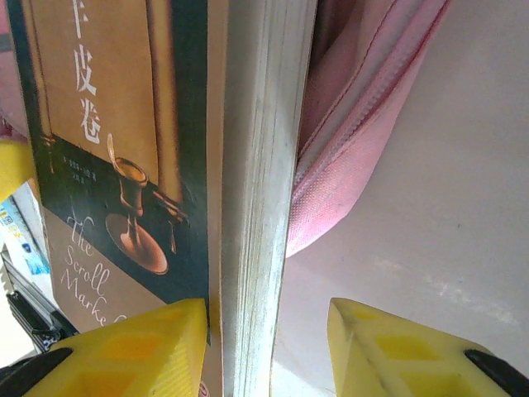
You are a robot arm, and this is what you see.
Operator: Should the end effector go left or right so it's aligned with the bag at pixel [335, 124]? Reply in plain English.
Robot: The bag at pixel [335, 124] is positioned to the gripper's right.
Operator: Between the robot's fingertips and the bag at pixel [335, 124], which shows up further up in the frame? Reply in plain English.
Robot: In the frame, the bag at pixel [335, 124] appears further up.
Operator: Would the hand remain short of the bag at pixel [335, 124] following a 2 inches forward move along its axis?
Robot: Nope.
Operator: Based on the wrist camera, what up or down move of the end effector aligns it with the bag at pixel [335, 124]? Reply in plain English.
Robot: In the gripper's frame, the bag at pixel [335, 124] sits relative to its pointing line, up or down, at 1.9 inches up.
